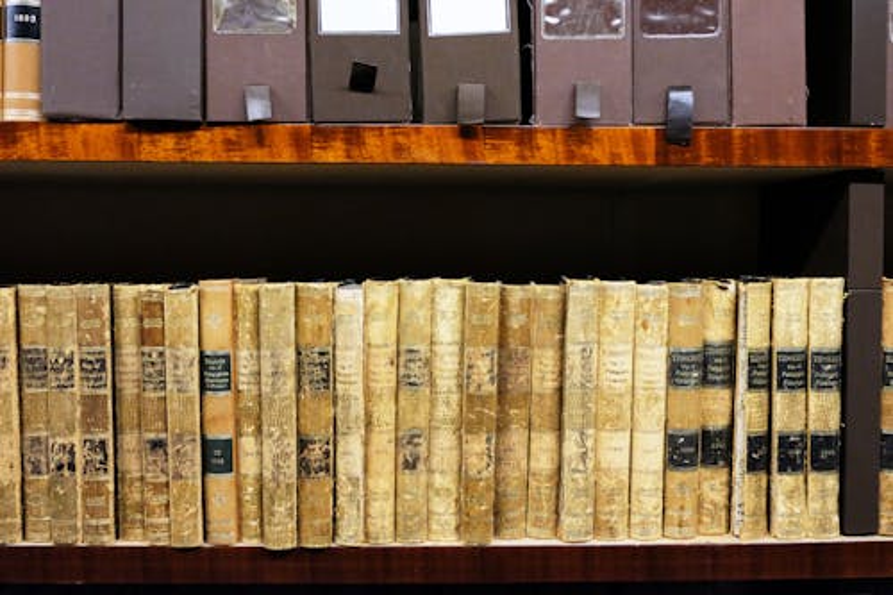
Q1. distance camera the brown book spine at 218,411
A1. Roughly 1083 mm

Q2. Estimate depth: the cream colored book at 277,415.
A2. Roughly 1082 mm

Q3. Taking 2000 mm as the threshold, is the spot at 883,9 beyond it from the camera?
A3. No

